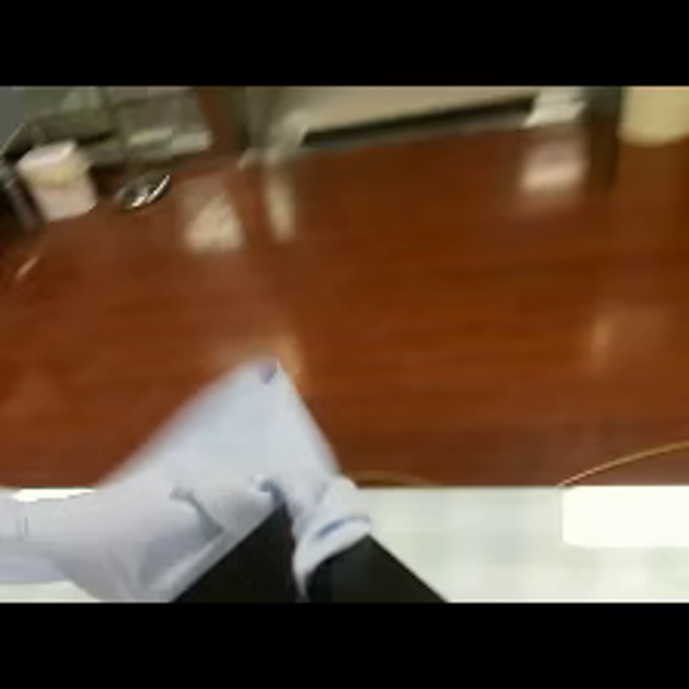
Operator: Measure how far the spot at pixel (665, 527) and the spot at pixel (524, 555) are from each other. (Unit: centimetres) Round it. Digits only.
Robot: 15
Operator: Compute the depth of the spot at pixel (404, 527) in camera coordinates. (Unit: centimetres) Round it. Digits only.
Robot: 78
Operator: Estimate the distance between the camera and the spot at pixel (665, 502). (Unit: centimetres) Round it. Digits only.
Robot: 74
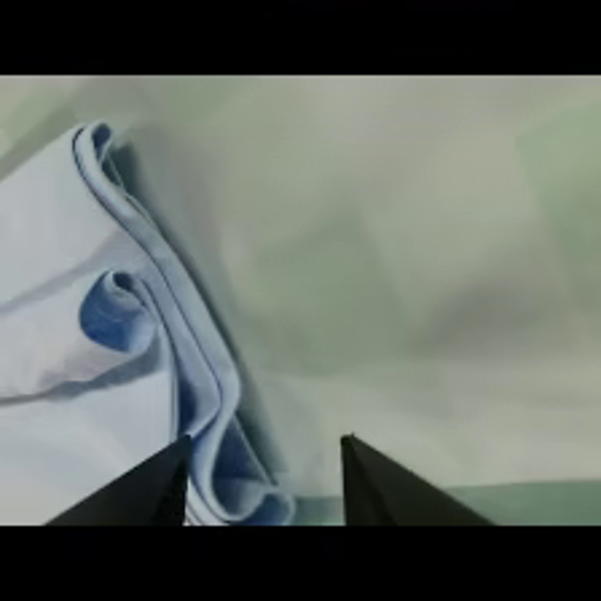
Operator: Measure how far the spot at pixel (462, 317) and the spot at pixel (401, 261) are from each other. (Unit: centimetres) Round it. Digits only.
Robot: 2
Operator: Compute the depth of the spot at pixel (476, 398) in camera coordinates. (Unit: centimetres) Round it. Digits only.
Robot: 18
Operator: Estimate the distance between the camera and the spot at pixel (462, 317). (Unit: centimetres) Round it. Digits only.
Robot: 17
